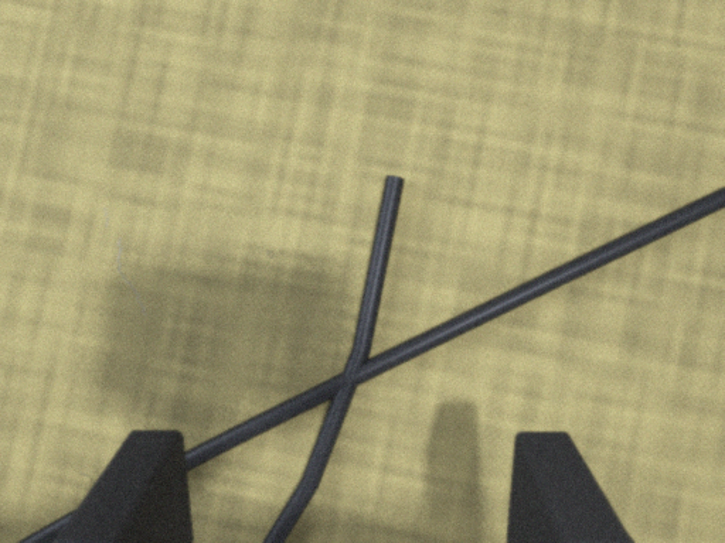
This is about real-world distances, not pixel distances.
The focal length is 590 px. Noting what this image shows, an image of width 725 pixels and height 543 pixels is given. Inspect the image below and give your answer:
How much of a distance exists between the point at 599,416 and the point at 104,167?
14.2 cm

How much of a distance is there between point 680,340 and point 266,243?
10.7 cm

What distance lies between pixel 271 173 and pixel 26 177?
65mm

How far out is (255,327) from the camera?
0.152 m

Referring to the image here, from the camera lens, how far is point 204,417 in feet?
0.496

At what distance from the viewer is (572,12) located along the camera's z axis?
153 millimetres

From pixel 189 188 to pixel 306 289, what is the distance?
0.040 metres

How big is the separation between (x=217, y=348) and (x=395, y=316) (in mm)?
46

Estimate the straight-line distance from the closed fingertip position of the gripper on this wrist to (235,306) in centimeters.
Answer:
6.5

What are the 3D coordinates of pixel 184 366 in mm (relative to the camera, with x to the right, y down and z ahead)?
(-46, 24, 152)

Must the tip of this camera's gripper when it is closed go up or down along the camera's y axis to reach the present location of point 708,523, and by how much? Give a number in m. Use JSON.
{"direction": "down", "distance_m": 0.025}

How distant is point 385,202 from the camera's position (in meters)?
0.148

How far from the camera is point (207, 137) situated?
6.09 inches

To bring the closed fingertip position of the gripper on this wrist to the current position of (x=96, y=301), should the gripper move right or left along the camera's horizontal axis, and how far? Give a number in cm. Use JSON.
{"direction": "left", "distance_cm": 6.6}

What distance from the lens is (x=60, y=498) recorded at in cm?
15.1

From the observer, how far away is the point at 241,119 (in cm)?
15.5

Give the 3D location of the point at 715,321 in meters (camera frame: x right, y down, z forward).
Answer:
(0.088, 0.013, 0.148)

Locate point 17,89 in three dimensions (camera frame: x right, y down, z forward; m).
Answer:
(-0.091, -0.048, 0.157)

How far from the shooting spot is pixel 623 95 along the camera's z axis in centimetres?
15.2

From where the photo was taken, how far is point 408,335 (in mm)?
151

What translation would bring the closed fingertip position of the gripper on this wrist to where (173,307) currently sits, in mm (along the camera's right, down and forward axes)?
(-46, -28, 51)

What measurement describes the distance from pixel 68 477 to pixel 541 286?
0.422ft
